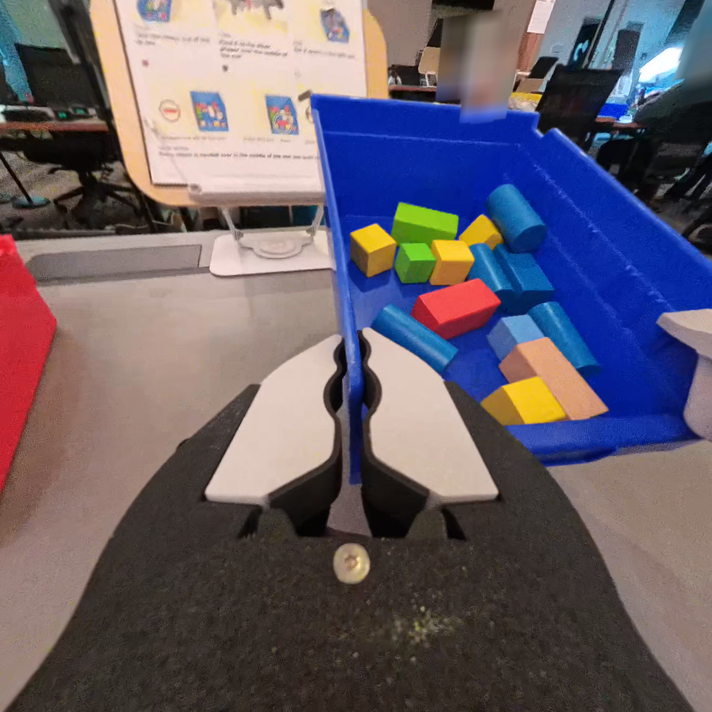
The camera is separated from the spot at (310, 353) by 10.9 cm.
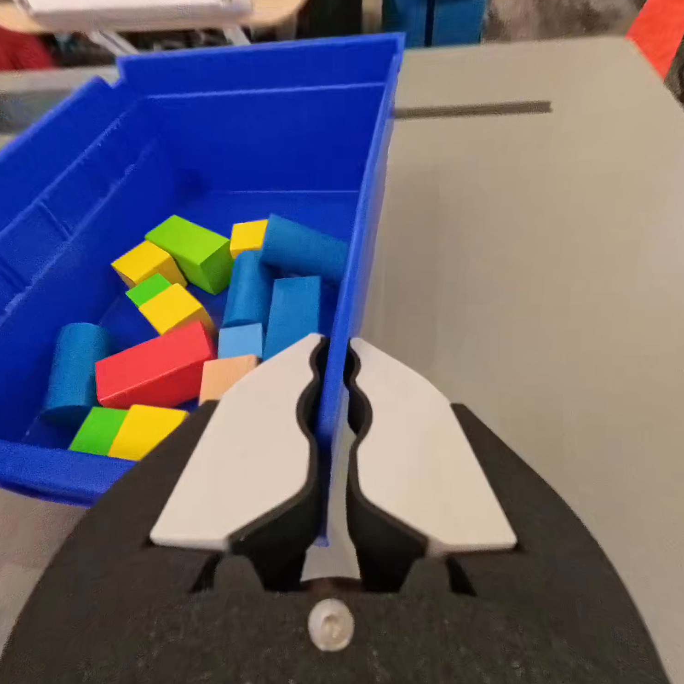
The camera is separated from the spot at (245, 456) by 7.7 cm.
